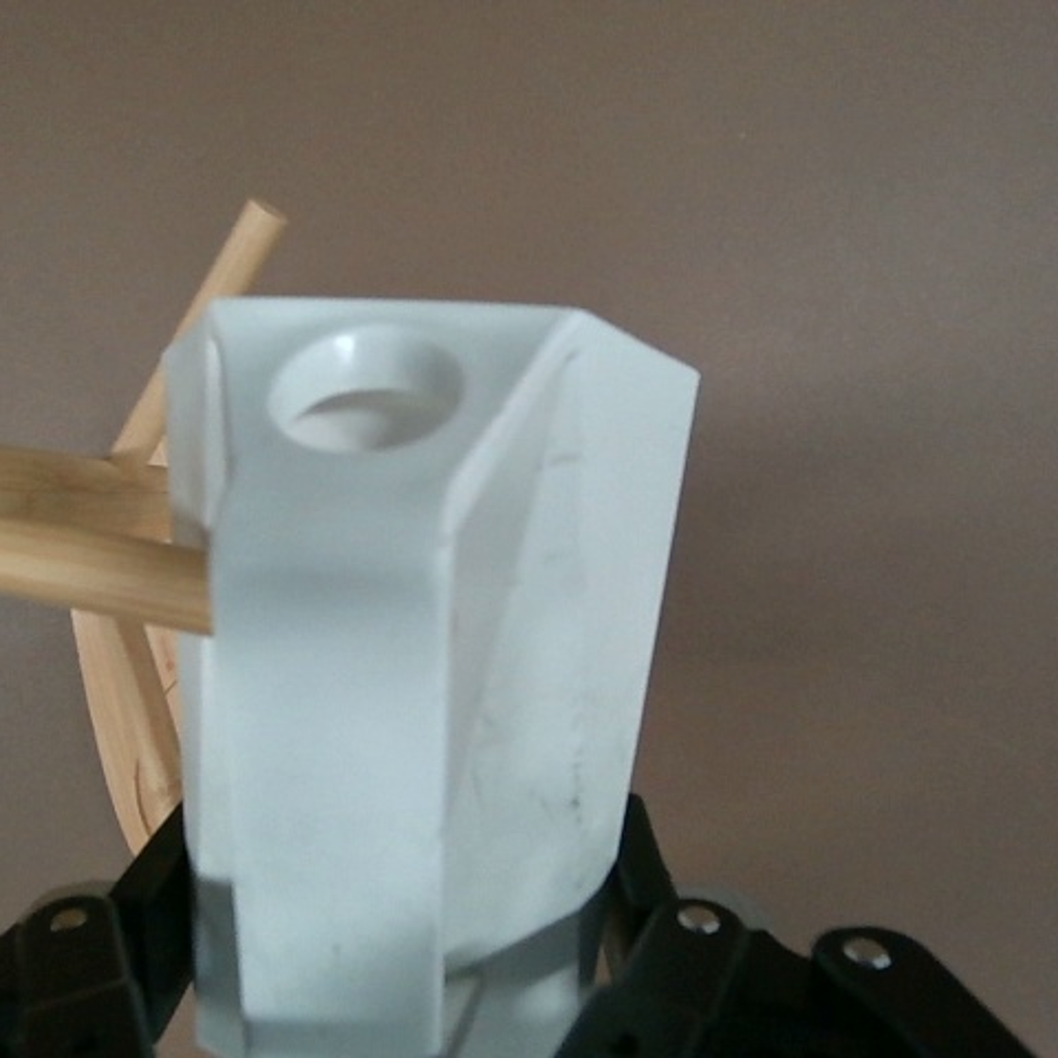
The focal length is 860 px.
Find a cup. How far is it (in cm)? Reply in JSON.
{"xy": [437, 686], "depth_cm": 8.8}
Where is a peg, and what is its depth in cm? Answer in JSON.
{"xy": [38, 567], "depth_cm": 9.6}
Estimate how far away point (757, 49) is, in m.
0.375
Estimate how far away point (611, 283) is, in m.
0.373
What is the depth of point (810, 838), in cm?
38.9
